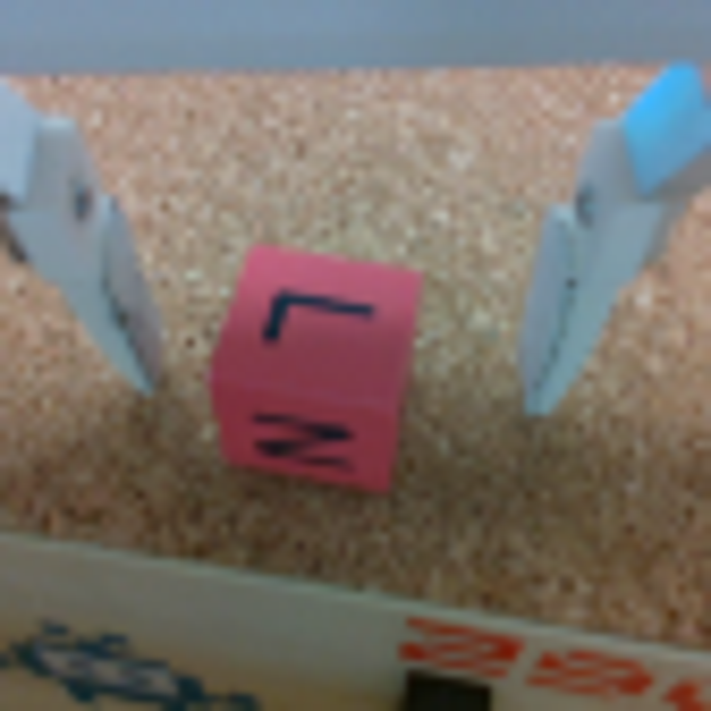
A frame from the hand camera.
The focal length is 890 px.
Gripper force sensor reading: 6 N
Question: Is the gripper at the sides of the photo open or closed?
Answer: The gripper is open.

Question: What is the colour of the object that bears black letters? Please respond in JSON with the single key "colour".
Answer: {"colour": "pinkish red"}

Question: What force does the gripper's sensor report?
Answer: The sensor reports a force of 6 N.

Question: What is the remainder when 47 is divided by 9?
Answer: The remainder is 2.

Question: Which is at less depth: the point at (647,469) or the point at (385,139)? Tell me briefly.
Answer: That would be the point at (647,469).

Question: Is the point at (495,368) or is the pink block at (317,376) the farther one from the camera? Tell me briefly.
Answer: My answer is the point at (495,368).

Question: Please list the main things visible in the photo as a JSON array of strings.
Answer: ["lettered block", "two gripper jaws", "speckled brown surface", "pale panel with blue and red printing", "grey-blue band along the top"]

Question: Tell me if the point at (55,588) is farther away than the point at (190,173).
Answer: no

